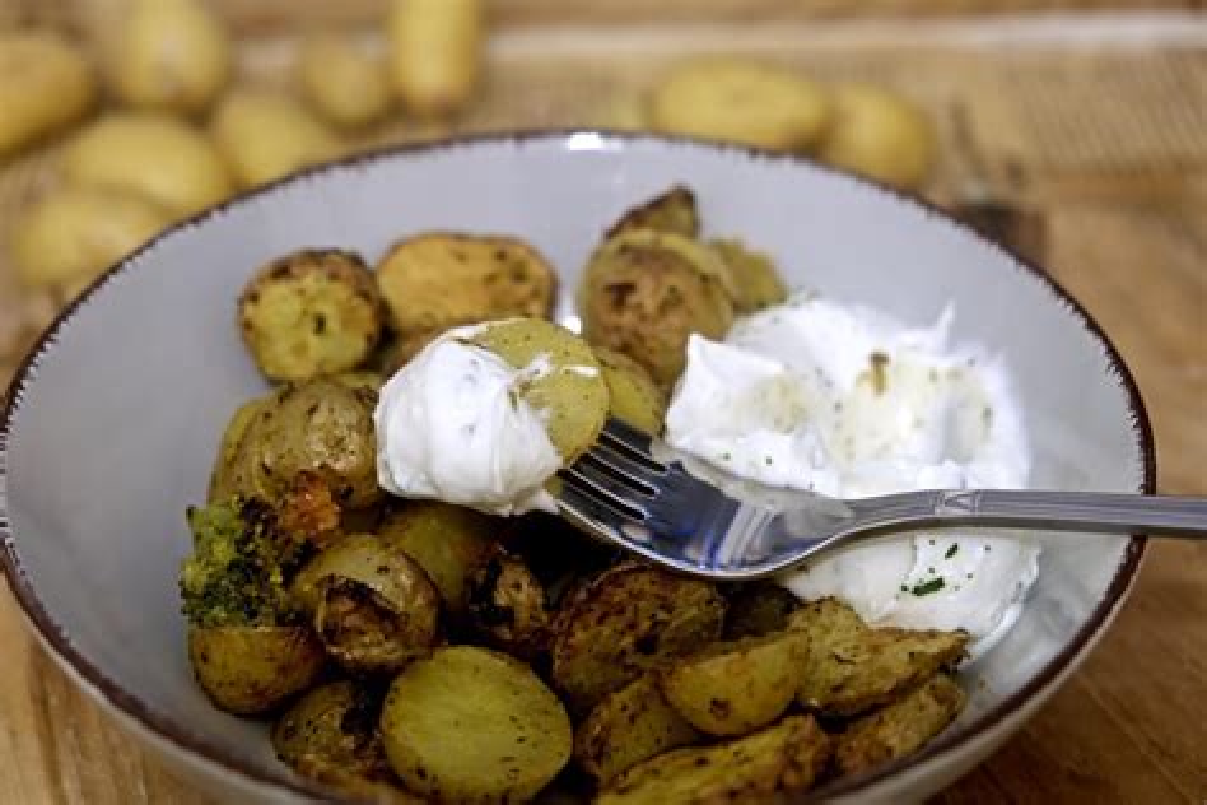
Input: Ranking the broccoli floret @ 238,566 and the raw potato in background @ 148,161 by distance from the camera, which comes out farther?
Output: It's the raw potato in background.
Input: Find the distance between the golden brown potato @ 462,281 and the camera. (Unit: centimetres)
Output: Depth: 58.2 centimetres.
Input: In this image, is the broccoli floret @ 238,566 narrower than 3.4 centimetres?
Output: yes
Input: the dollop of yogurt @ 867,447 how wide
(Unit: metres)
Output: I'd put it at 0.064 metres.
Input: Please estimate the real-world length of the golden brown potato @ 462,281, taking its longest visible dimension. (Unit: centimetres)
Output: Looks like 4.0 centimetres.
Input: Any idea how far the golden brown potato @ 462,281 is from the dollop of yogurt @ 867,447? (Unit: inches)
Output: Somewhere around 3.8 inches.
